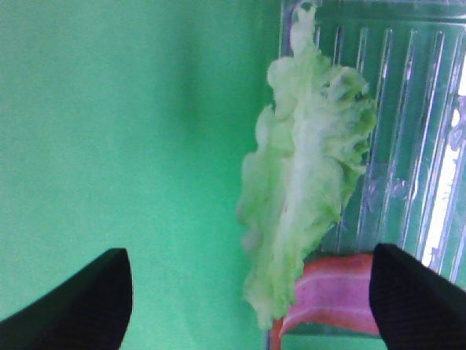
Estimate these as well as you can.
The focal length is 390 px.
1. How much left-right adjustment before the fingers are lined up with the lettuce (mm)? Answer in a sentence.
The arm's lateral step to align the jaws with the lettuce is 28 mm to the right.
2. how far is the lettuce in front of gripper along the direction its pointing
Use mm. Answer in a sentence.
The forward offset of the lettuce from the gripper's fingertips along the approach axis is 79 mm.
